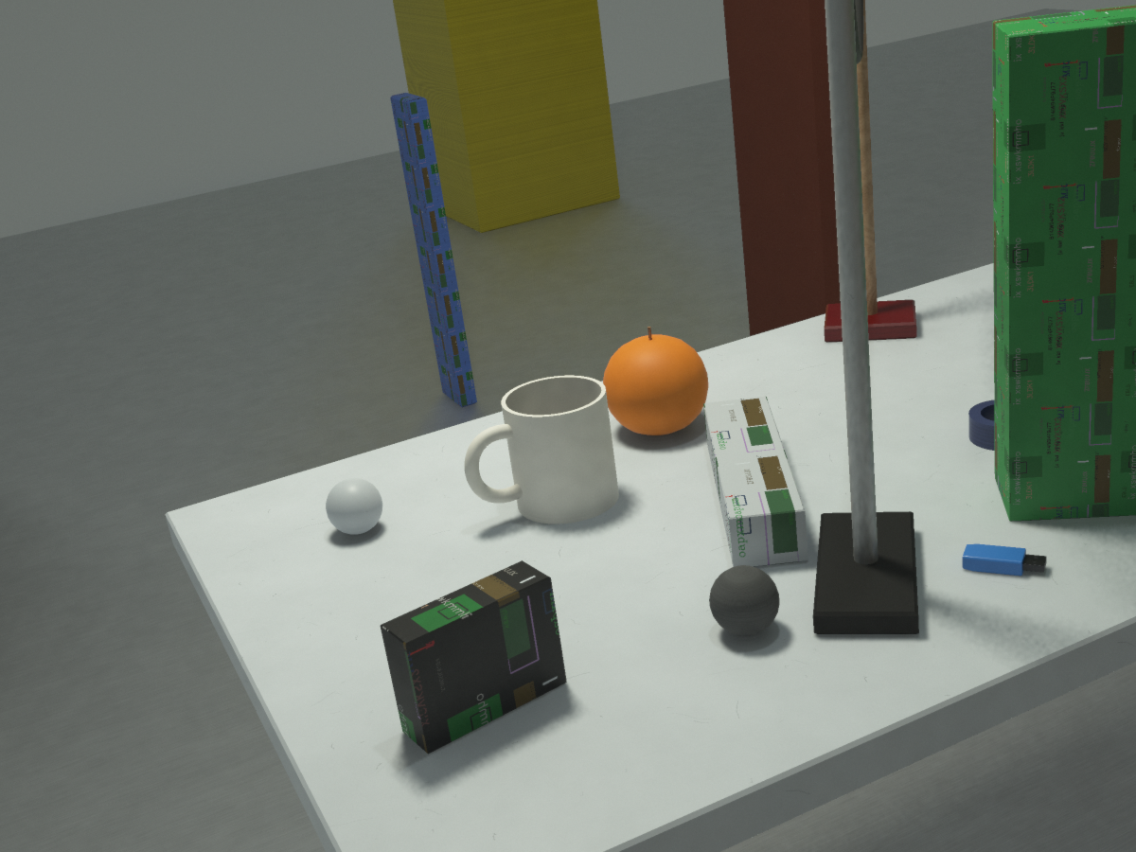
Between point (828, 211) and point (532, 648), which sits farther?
point (828, 211)

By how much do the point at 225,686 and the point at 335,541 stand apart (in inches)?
41.83

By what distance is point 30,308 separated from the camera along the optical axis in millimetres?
3934

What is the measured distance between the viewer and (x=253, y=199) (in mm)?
4917

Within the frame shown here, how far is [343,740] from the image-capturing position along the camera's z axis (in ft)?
2.406

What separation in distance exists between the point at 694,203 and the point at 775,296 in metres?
1.659

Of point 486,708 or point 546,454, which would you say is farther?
point 546,454

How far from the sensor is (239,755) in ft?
5.794

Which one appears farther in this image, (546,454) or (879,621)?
(546,454)

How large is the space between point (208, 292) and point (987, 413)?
10.402 ft

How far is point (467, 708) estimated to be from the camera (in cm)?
71.9

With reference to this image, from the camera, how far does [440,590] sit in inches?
34.29

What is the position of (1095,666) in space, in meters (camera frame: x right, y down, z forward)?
(0.288, 0.131, 0.740)

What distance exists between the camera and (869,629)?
2.488ft

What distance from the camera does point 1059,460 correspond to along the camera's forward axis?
83.6 centimetres

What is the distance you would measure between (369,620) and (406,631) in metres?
0.158

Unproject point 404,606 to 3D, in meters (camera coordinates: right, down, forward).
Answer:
(-0.103, 0.114, 0.858)
